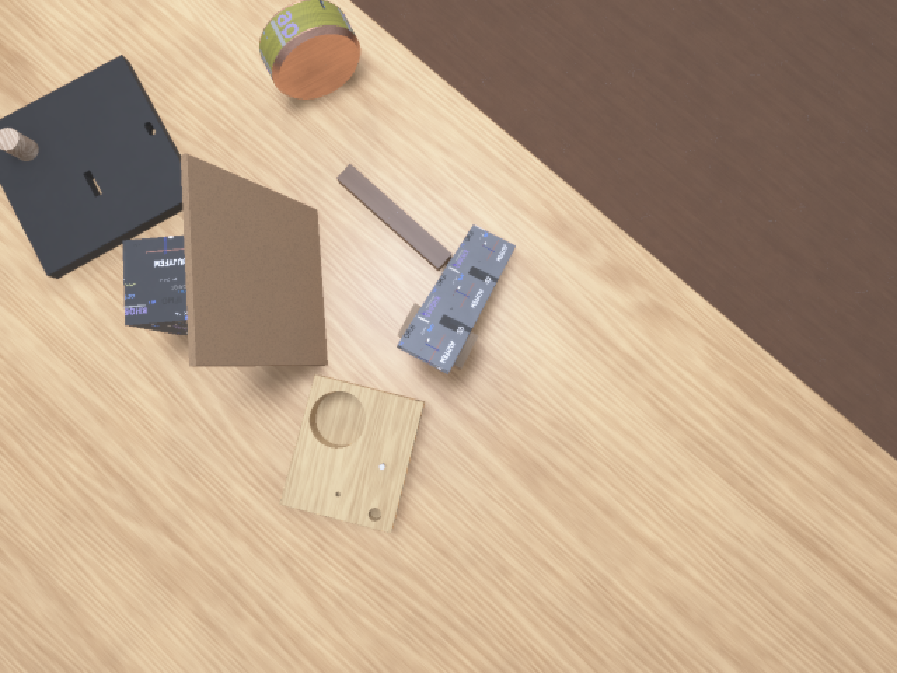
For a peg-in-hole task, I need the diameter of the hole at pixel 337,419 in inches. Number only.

2.0

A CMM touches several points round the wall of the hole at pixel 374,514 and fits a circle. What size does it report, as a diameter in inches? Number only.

0.5

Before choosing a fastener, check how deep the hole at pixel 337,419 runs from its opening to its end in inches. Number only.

0.9

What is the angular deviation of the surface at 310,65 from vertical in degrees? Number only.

0

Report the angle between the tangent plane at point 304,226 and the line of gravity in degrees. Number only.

24

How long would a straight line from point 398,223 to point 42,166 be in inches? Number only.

13.5

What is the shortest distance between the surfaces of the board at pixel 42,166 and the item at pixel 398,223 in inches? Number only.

5.1

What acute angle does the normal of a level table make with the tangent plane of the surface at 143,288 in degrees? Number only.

90

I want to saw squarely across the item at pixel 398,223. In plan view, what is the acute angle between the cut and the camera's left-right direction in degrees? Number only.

46

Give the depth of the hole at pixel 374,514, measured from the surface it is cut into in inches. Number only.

0.5

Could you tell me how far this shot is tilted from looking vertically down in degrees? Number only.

5

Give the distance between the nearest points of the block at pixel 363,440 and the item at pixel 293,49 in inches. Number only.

10.2

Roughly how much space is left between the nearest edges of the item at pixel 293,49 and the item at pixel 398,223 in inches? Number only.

3.0

